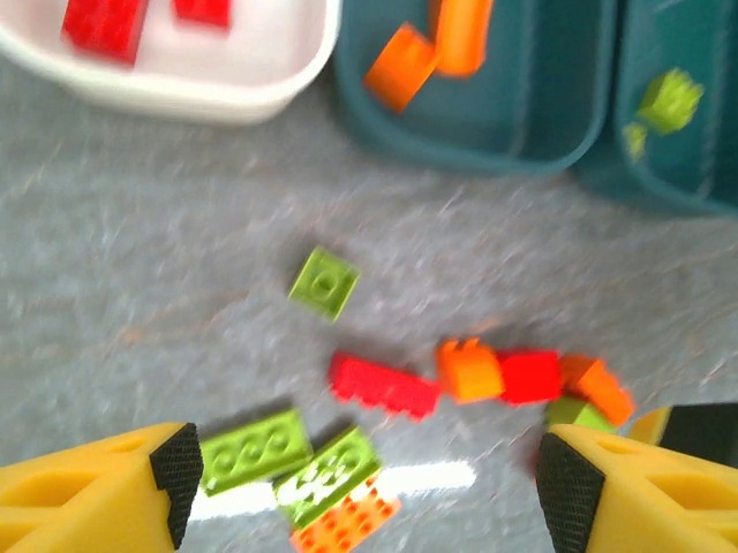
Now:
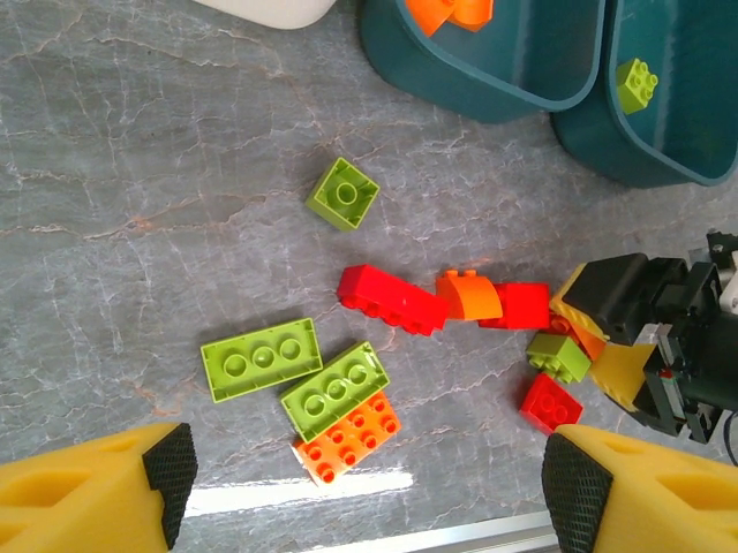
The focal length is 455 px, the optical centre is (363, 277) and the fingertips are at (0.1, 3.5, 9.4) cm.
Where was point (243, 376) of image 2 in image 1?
[233, 471]
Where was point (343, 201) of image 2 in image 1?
[322, 290]
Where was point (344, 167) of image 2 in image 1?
[321, 257]
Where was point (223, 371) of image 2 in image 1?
[213, 468]
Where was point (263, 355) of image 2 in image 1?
[252, 449]
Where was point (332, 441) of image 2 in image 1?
[326, 528]
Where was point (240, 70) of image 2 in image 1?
[214, 169]
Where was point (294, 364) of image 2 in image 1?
[284, 455]
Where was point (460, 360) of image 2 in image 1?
[466, 430]
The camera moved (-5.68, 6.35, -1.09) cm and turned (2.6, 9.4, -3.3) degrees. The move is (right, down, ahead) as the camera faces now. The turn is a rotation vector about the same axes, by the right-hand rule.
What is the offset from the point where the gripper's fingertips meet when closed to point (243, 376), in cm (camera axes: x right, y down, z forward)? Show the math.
Same point in image 1: (233, 471)
Lens distortion: small
Without the rotation = (233, 471) rotated by (-2.6, -9.4, 3.3) degrees = (131, 499)
Parallax in y = 499 - 376 = 123 px
Pixels from centre = 499 - 277 = 222 px
Depth = (focal length * move down - pixels from centre * move ahead) / parallax = (455 * 6.35 - 222 * (-1.09)) / 123 = (2889.25 - (-241.98)) / 123 = 3131.23 / 123 = 25.5 cm
Right of the camera = (x - centre x) * depth / focal length = (243 - 363) * 25.5 / 455 = -6.7 cm
Down from the camera = (y - centre y) * depth / focal length = (376 - 277) * 25.5 / 455 = 5.5 cm
Offset = (right, down, depth) - fingertips = (-6.7, 5.5, 25.5) - (0.1, 3.5, 9.4) = (-6.8, 2.0, 16.1) cm
Between the fingers? no
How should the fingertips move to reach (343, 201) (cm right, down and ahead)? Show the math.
Same point in image 1: (322, 290)
Lens distortion: small
Without the rotation = (322, 290) rotated by (-2.6, -9.4, 3.3) degrees = (243, 307)
Parallax in y = 307 - 201 = 106 px
Pixels from centre = 307 - 277 = 30 px
Depth = (focal length * move down - pixels from centre * move ahead) / parallax = (455 * 6.35 - 30 * (-1.09)) / 106 = (2889.25 - (-32.7)) / 106 = 2921.95 / 106 = 27.6 cm
Right of the camera = (x - centre x) * depth / focal length = (343 - 363) * 27.6 / 455 = -1.2 cm
Down from the camera = (y - centre y) * depth / focal length = (201 - 277) * 27.6 / 455 = -4.6 cm
Offset = (right, down, depth) - fingertips = (-1.2, -4.6, 27.6) - (0.1, 3.5, 9.4) = (-1.3, -8.1, 18.2) cm
Between the fingers? no
